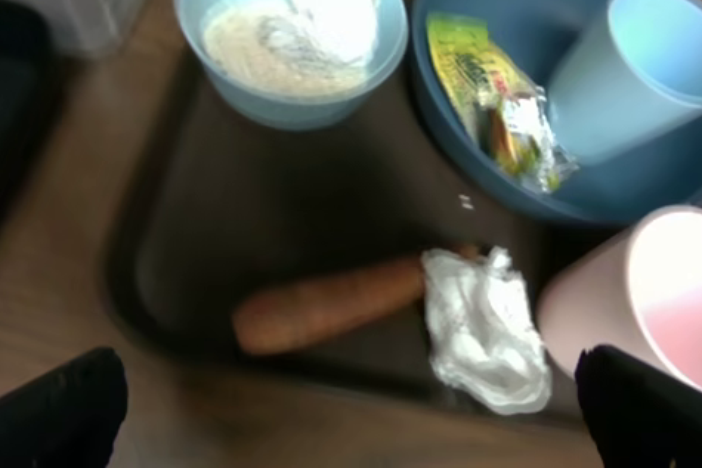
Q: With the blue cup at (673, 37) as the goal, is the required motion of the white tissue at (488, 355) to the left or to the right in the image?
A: right
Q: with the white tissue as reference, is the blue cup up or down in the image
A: up
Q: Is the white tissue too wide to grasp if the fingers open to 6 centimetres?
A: No
